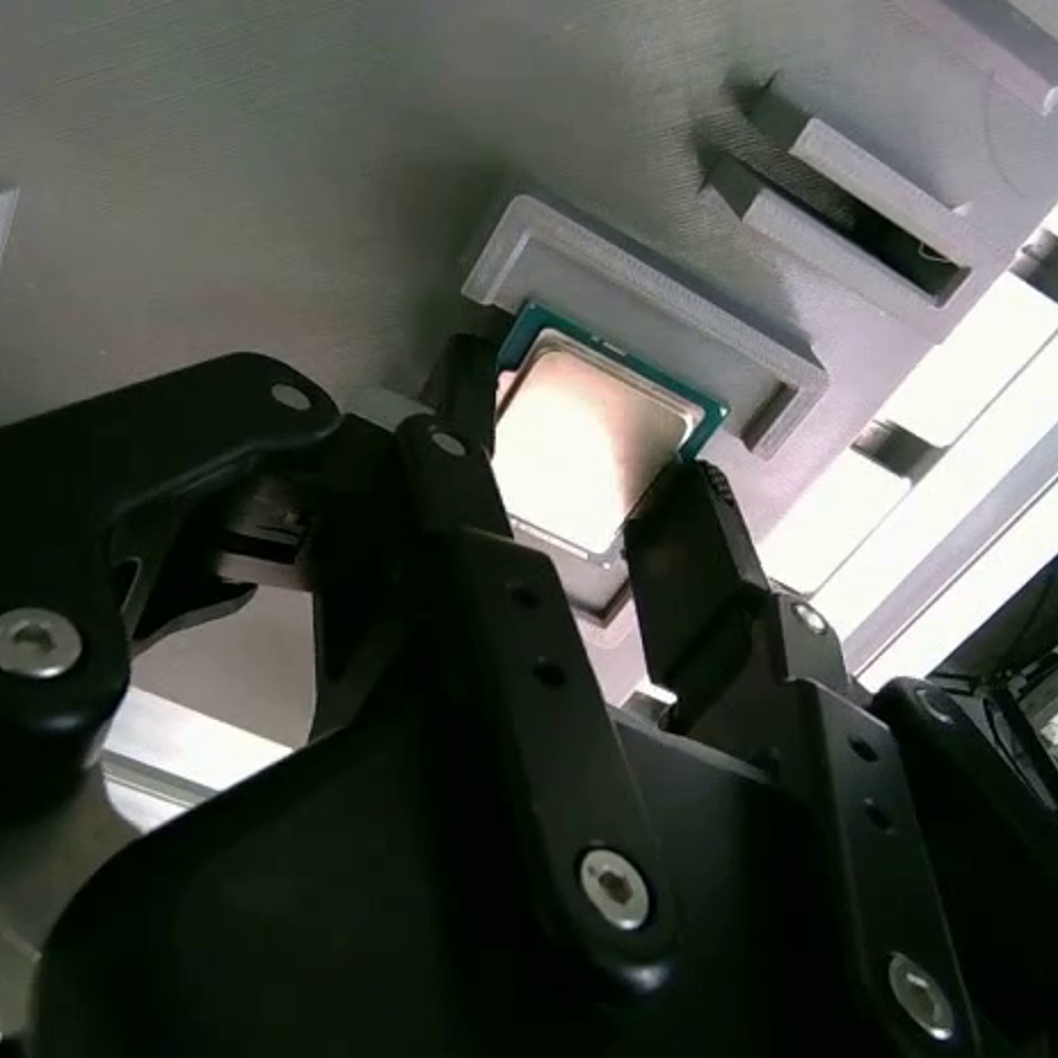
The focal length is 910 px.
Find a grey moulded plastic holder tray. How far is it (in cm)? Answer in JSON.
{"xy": [547, 257], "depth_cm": 13.4}
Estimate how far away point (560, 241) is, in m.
0.13
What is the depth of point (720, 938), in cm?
7.0
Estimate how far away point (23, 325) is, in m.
0.15
